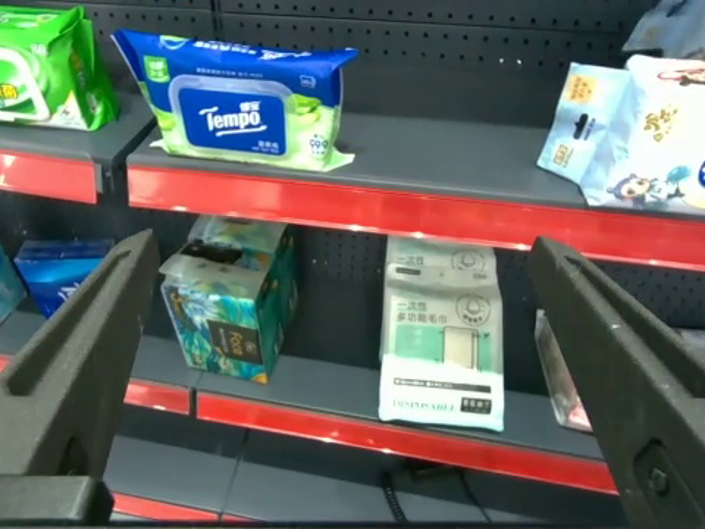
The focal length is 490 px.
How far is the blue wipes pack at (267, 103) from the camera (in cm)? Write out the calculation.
Actual size ~ 17.6 cm
Endpoints: (142, 93), (340, 110)
Size in pixels = sqrt((340 - 142)**2 + (110 - 93)**2) = 199 px
Depth = focal length * actual size / size in pixels = 490 * 17.6 / 199 = 43.3 cm
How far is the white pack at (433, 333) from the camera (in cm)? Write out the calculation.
Actual size ~ 16.6 cm
Endpoints: (384, 331), (501, 336)
Size in pixels = sqrt((501 - 384)**2 + (336 - 331)**2) = 117 px
Depth = focal length * actual size / size in pixels = 490 * 16.6 / 117 = 69.5 cm
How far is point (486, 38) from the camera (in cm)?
60.0
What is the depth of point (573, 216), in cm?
40.0
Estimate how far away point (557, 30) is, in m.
0.580
